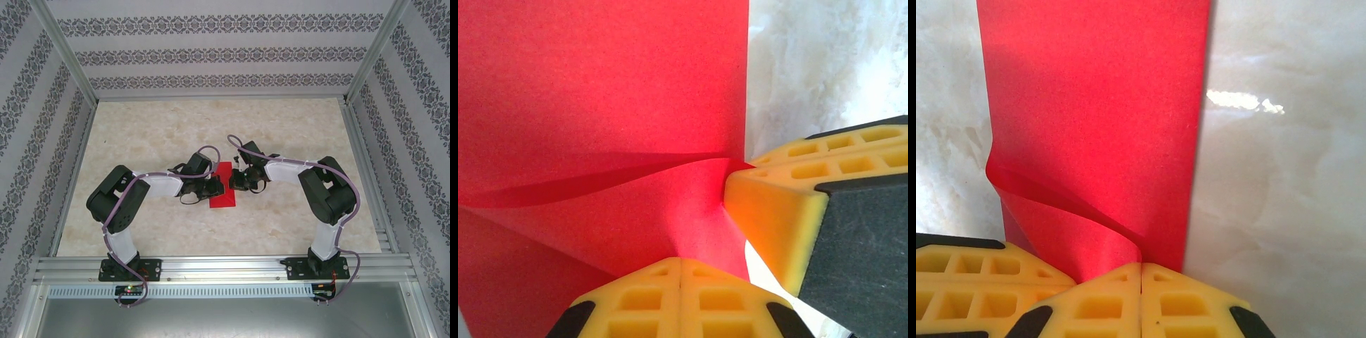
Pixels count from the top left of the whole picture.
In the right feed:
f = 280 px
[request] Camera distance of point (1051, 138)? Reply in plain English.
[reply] From the viewpoint of this photo, point (1051, 138) is 10.0 centimetres away.
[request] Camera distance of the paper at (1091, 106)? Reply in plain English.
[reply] From the viewpoint of this photo, the paper at (1091, 106) is 8.8 centimetres away.
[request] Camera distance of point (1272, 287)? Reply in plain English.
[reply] From the viewpoint of this photo, point (1272, 287) is 7.4 centimetres away.
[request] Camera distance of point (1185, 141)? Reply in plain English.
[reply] From the viewpoint of this photo, point (1185, 141) is 7.5 centimetres away.
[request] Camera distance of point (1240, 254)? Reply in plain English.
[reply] From the viewpoint of this photo, point (1240, 254) is 7.6 centimetres away.
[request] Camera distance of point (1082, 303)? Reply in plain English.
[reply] From the viewpoint of this photo, point (1082, 303) is 6.9 centimetres away.
